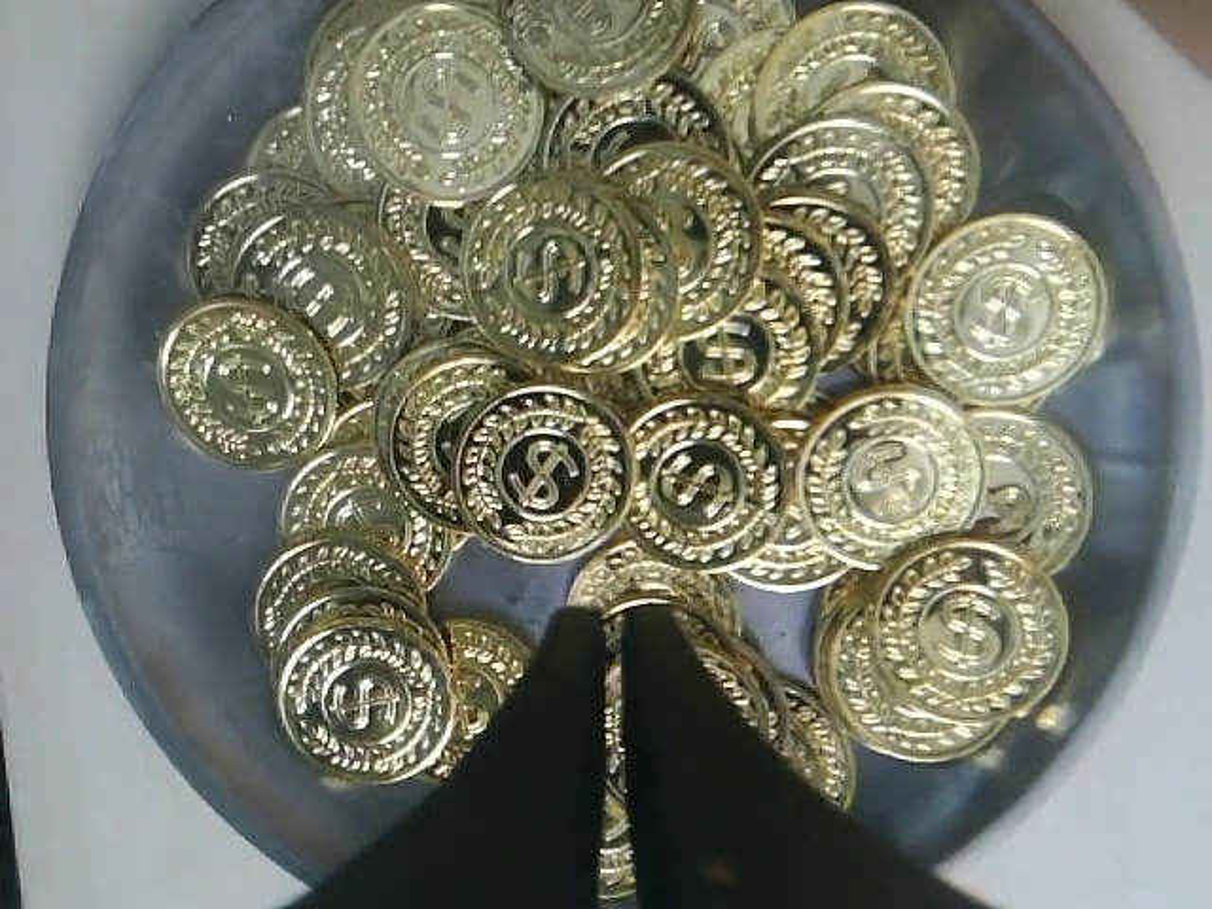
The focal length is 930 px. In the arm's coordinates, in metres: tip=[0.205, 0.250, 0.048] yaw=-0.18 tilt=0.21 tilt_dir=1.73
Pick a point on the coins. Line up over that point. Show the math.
Coins: pixel (548, 472)
Going straight down, the gripper lands at: (626, 560)
Gap right in the picture: about -0.014 m
Gap up in the picture: about 0.017 m
Picture right, in the arm's axes = (cos(yaw), sin(yaw)) = (cos(-0.18), sin(-0.18)) = (0.984, -0.179)
Picture up, in the arm's axes = (-sin(yaw), cos(yaw)) = (0.179, 0.984)
Move = gap right * picture right + gap up * picture up = -0.014 * (0.984, -0.179) + 0.017 * (0.179, 0.984) = (-0.011, 0.019) m
Target = tip + move = (0.205, 0.250) + (-0.011, 0.019) = (0.194, 0.269) m
Distance to move = sqrt((-0.011)^2 + 0.019^2) = 0.022 m
Already lined up (within 0.02 m)? 0.022 >= 0.02, so no
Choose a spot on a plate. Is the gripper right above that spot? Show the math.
Plate: pixel (154, 548)
Going straight down, the gripper lands at: (626, 560)
Gap right in the picture: about -0.087 m
Gap up in the picture: about -0.002 m
Picture right, in the arm's axes = (cos(yaw), sin(yaw)) = (cos(-0.18), sin(-0.18)) = (0.984, -0.179)
Picture up, in the arm's axes = (-sin(yaw), cos(yaw)) = (0.179, 0.984)
Move = gap right * picture right + gap up * picture up = -0.087 * (0.984, -0.179) + (-0.002) * (0.179, 0.984) = (-0.086, 0.014) m
Target = tip + move = (0.205, 0.250) + (-0.086, 0.014) = (0.119, 0.264) m
Distance to move = sqrt((-0.086)^2 + 0.014^2) = 0.087 m
Lined up (within 0.02 m)? 0.087 >= 0.02, so no
